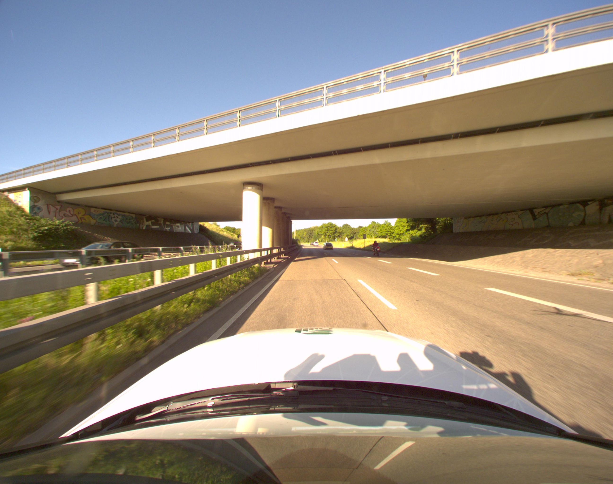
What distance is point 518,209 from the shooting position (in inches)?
933

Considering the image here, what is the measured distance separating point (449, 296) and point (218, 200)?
21078 millimetres

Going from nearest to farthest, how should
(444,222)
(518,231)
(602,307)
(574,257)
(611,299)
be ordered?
(602,307) < (611,299) < (574,257) < (518,231) < (444,222)

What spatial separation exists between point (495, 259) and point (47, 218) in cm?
4142

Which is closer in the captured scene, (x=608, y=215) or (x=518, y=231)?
(x=608, y=215)

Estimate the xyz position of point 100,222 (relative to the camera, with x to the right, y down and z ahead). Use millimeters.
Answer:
(-27491, -2314, 30003)

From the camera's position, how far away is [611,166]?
34.4 ft

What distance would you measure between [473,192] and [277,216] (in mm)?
17777

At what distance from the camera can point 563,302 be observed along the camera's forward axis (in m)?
5.41

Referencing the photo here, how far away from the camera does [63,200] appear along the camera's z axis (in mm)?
24225

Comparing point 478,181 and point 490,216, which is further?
point 490,216

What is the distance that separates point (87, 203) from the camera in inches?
1008

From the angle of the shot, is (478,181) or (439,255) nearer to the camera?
(478,181)

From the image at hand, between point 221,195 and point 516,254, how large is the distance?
2215 centimetres

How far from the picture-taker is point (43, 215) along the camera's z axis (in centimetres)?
2345

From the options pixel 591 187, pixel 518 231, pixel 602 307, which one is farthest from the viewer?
pixel 518 231

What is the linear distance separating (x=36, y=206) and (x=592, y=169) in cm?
4254

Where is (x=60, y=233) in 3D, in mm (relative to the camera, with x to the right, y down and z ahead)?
(-24073, -682, 22022)

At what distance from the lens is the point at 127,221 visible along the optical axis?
113ft

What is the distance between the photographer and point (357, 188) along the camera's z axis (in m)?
15.9

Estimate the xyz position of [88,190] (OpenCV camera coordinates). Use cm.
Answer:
(-2075, -459, 2143)

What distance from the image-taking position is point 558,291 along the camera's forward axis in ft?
21.6

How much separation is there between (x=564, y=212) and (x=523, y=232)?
3.02 metres
